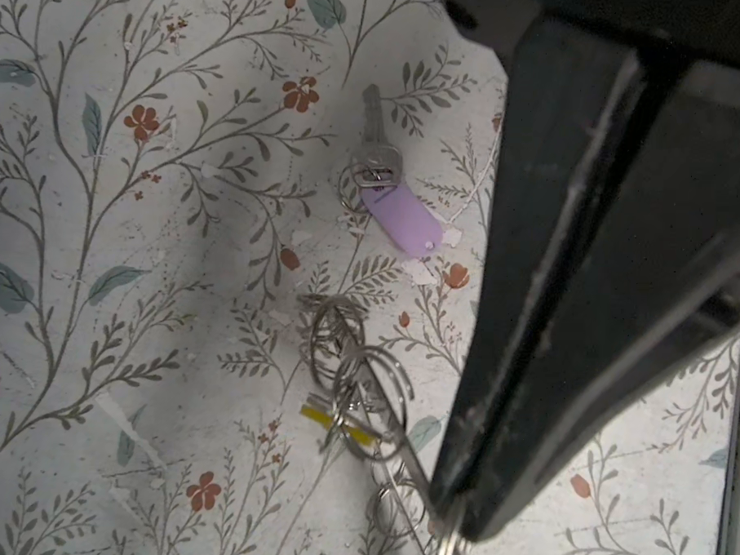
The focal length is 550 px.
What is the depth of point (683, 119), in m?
0.076
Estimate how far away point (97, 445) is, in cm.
23.5
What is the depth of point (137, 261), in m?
0.252
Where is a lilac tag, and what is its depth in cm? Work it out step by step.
Location: (409, 223)
Opposite edges: (379, 187), (433, 251)
Size in pixels = √((433 − 379)² + (251 − 187)²) = 84 px
True size ≈ 3.9 cm
Distance = focal length × true size ÷ size in pixels = 550 × 3.9 ÷ 84 = 25.5 cm
